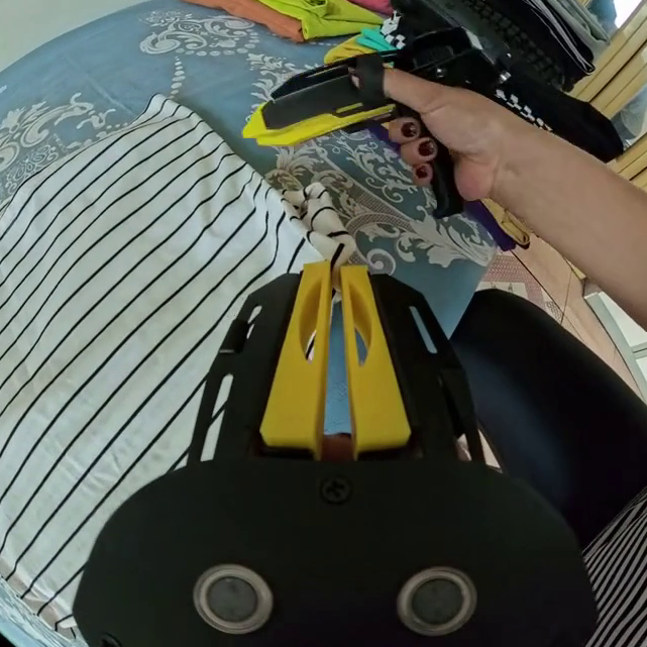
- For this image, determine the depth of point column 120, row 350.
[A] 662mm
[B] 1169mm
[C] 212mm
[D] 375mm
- C
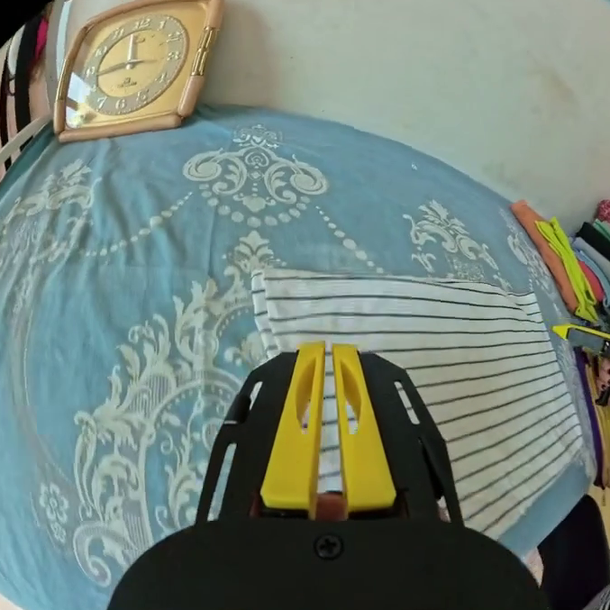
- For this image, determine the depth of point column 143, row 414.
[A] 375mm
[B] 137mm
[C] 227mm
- C
